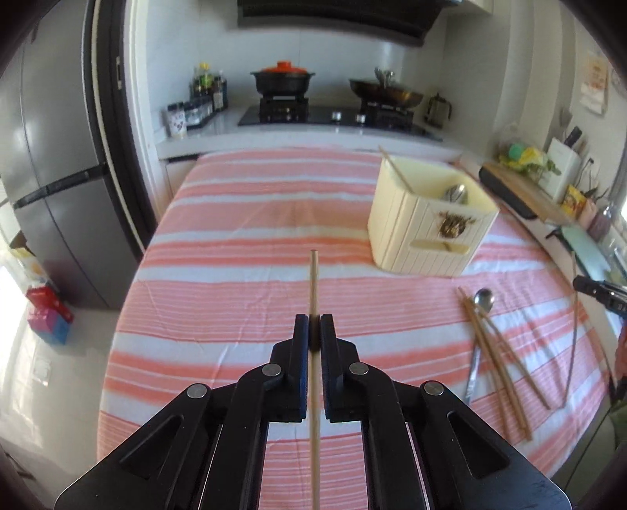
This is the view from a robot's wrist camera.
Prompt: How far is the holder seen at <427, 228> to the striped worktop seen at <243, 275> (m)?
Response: Approx. 0.241 m.

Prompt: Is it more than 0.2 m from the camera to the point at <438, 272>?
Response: Yes.

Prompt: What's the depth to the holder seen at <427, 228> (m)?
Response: Approx. 0.271 m.

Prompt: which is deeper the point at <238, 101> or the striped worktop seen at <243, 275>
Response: The point at <238, 101>.

